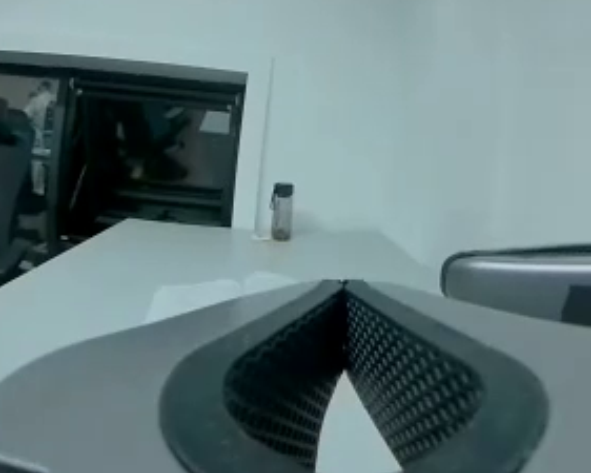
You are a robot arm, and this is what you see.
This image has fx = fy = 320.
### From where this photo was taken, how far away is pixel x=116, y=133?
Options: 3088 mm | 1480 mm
1480 mm

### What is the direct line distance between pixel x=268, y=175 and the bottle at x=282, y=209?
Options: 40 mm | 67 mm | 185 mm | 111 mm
185 mm

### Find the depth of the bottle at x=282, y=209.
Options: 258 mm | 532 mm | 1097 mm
1097 mm

